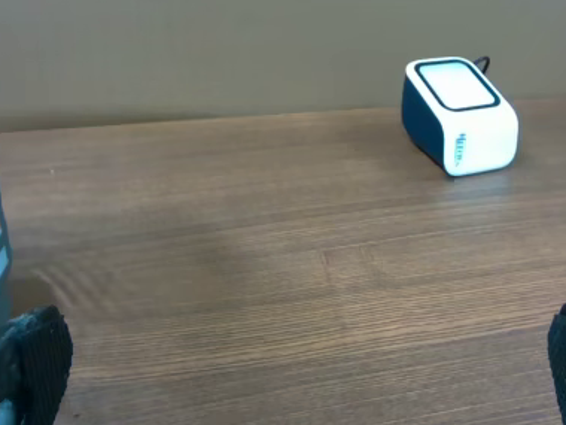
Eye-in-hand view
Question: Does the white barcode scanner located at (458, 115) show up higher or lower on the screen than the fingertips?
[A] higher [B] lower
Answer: A

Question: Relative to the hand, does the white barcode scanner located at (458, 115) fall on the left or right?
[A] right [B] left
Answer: A

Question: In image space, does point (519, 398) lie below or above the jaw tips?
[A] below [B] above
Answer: A

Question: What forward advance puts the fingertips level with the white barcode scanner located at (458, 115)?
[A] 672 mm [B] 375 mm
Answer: B

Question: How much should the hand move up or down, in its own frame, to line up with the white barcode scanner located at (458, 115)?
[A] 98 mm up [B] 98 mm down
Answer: B

